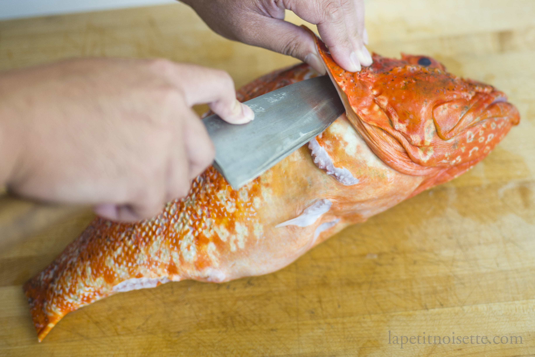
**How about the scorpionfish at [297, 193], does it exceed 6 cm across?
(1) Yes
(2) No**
1

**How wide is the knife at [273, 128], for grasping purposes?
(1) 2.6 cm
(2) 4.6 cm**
2

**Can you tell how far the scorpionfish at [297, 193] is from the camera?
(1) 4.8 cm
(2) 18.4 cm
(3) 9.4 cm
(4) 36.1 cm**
4

